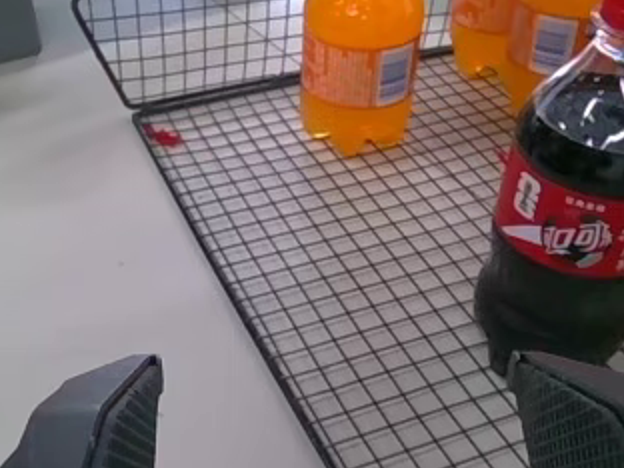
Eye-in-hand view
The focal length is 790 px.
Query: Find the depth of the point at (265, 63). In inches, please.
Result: 20.9 in.
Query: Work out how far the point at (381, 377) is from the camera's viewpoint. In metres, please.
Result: 0.316 m.
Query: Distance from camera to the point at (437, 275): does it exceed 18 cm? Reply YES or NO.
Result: YES.
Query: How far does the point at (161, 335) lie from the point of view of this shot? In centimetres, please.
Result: 32.9 cm.
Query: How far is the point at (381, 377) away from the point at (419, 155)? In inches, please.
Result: 6.7 in.
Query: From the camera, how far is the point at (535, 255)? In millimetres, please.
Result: 284 mm.
